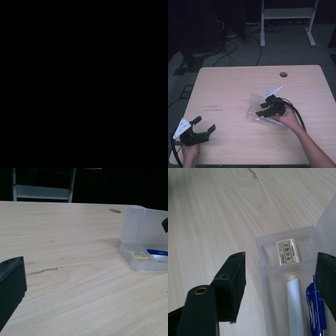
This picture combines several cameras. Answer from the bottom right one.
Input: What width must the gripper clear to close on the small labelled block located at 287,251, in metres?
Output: 0.019 metres
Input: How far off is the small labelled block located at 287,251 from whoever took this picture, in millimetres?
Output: 174 millimetres
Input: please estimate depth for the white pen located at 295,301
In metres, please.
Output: 0.150 metres
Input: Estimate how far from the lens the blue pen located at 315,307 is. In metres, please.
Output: 0.144 metres
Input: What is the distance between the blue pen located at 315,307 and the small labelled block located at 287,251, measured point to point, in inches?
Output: 2.6 inches
